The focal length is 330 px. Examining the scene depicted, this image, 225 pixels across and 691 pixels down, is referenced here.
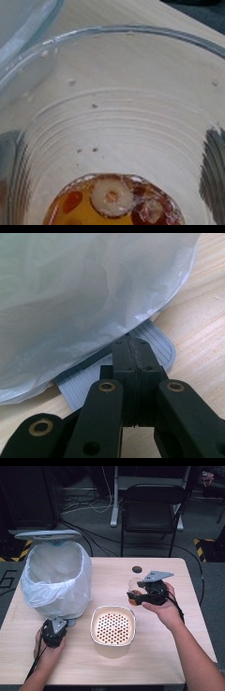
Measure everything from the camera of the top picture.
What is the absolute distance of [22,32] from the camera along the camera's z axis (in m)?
0.247

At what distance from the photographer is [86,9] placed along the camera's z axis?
45.3cm

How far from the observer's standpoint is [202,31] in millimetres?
440

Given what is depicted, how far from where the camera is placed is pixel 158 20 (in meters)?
0.448

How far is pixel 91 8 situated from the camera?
45.6cm

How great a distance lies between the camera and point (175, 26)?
44.0 centimetres

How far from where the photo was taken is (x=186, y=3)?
5.495 ft

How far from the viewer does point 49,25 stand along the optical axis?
272 mm
